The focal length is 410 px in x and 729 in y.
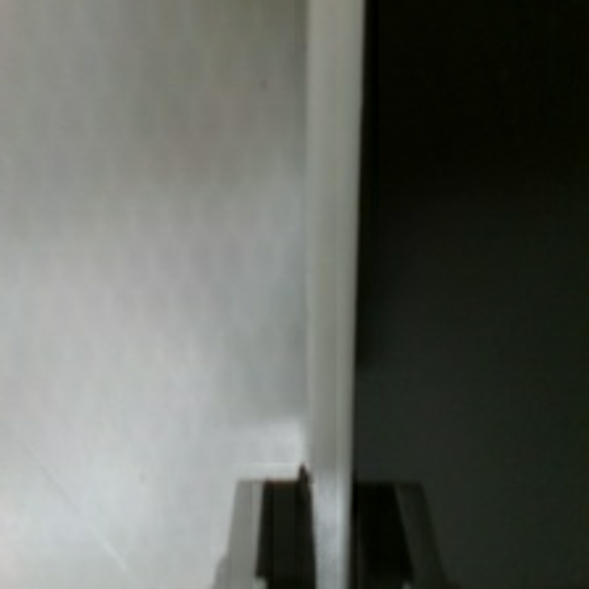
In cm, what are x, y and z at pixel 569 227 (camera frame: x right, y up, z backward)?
(6.5, 0.8, -10.0)

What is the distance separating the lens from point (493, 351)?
10.6 cm

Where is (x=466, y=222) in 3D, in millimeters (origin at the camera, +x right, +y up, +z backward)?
(40, 9, -99)

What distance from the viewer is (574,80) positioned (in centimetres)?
9.3

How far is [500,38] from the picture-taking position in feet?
0.298

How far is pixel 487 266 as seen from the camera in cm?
10.2

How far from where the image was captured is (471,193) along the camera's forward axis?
9.8 cm

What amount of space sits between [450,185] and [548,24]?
0.027 m

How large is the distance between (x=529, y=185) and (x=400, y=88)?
0.033 m

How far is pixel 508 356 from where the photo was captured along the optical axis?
107mm

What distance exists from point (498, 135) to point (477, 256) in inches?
0.65

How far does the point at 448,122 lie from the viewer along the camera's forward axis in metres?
0.095

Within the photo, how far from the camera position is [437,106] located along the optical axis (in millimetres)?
94

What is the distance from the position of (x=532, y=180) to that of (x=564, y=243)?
0.013 m

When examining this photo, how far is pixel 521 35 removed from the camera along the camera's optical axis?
0.298ft

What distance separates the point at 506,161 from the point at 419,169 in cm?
2.0

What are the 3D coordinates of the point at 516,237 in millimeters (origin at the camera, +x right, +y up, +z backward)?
(52, 7, -100)
